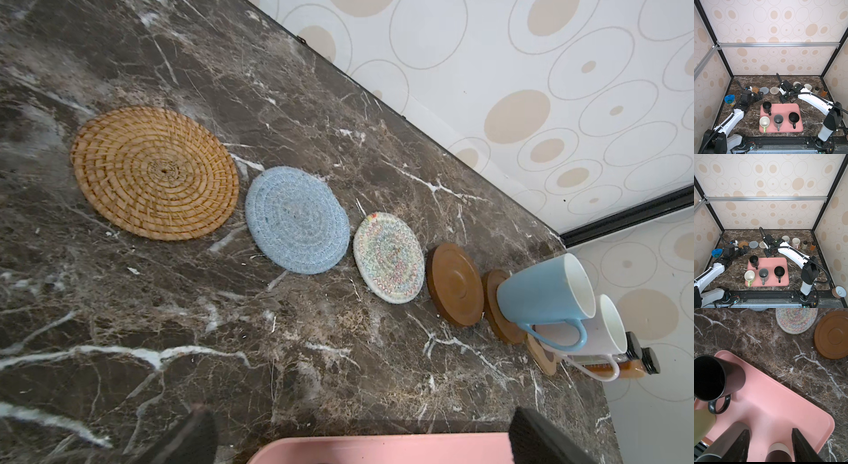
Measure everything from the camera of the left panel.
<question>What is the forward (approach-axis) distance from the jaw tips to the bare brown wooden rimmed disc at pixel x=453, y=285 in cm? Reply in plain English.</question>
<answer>28.3 centimeters ahead.</answer>
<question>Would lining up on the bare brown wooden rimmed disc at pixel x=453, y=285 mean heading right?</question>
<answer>Yep</answer>
